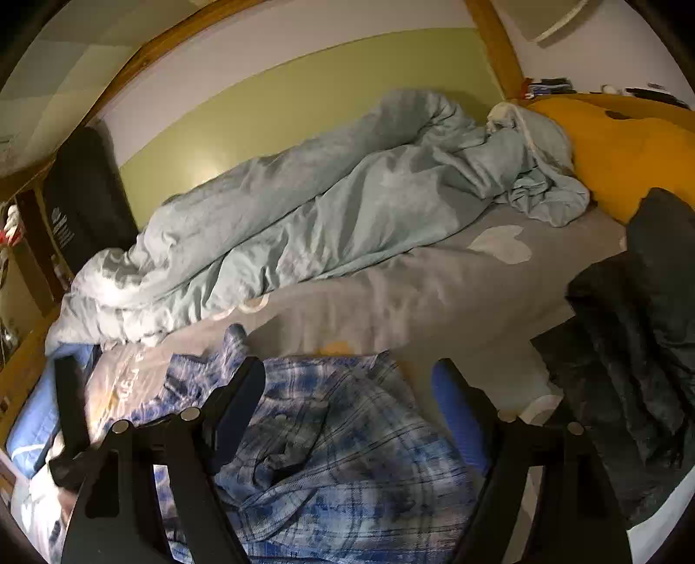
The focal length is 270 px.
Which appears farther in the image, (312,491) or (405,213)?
(405,213)

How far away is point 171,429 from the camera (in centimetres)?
6.3

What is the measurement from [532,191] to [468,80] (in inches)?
21.31

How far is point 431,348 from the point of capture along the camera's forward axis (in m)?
0.271

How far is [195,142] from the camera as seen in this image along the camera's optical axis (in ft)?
2.218

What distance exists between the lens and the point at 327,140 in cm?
49.5

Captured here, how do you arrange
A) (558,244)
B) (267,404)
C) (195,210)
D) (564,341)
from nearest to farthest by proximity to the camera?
(564,341) < (267,404) < (558,244) < (195,210)

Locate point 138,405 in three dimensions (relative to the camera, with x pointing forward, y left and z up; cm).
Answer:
(35.7, 39.5, -21.9)

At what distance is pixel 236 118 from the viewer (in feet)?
2.168

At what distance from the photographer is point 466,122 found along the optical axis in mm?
591

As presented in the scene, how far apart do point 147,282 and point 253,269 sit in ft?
0.873

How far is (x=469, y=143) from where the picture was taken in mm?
494

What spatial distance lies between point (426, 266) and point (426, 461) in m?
0.297

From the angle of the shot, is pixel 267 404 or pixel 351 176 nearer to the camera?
pixel 267 404

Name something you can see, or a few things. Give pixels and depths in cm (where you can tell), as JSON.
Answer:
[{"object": "grey bedsheet", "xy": [413, 303], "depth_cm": 34.2}, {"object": "heaped pale blue duvet", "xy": [304, 208], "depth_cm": 48.6}, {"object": "yellow pillow", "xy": [626, 152]}]

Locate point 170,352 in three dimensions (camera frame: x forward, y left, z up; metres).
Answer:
(0.465, 0.370, -0.132)

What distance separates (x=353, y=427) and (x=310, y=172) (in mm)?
445

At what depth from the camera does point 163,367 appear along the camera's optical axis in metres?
0.436
